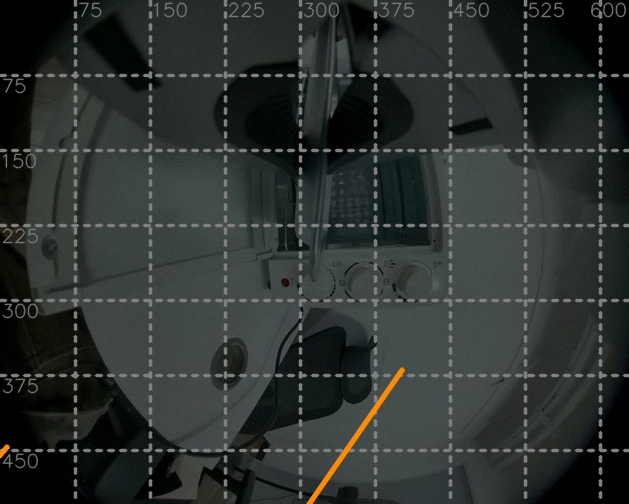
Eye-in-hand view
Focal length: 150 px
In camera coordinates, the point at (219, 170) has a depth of 0.141 meters.
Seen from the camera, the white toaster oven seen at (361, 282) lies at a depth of 0.165 meters.
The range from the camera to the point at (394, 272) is 0.170 meters.
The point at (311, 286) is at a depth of 0.181 meters.
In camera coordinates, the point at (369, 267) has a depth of 0.178 meters.
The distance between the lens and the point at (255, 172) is 0.183 meters.
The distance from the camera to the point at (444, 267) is 0.153 meters.
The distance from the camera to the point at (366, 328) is 0.593 meters.
